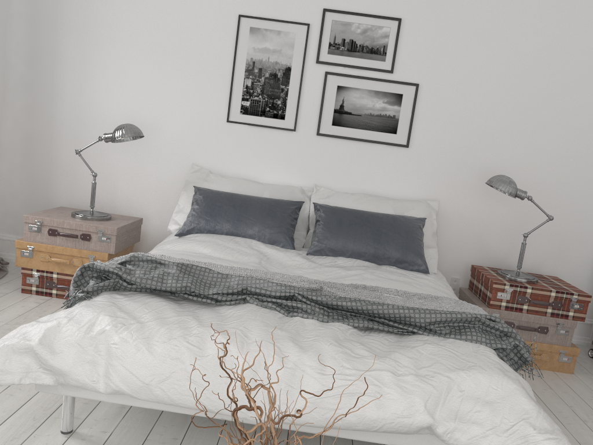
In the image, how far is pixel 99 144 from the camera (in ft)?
13.5

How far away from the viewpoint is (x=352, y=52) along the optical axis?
391cm

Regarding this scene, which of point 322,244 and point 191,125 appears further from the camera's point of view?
point 191,125

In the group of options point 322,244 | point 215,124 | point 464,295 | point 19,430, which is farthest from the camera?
point 215,124

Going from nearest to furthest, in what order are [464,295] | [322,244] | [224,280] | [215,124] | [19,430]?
[19,430] → [224,280] → [322,244] → [464,295] → [215,124]

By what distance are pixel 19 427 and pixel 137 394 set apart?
0.62m

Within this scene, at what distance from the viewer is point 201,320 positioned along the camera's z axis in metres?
2.09

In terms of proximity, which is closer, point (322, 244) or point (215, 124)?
point (322, 244)

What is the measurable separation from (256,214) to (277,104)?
0.99 meters

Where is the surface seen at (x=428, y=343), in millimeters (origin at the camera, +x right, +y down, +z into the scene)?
(539, 497, 2103)

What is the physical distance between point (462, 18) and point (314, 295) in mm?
2607

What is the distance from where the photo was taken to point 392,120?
13.0ft

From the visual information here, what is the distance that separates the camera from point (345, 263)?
11.1 ft

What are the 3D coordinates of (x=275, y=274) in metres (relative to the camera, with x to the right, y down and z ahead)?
(-0.11, 0.28, 2.73)

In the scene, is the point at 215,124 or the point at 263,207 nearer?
the point at 263,207

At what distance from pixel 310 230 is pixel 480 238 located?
4.58 feet

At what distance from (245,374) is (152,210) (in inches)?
102

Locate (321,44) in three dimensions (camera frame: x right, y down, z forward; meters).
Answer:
(0.19, -1.36, 3.91)

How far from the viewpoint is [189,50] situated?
3969mm

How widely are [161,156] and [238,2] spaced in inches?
52.1

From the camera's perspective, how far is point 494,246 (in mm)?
4071

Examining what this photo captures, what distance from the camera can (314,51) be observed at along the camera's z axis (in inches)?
154

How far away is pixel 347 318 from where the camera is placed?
89.6 inches
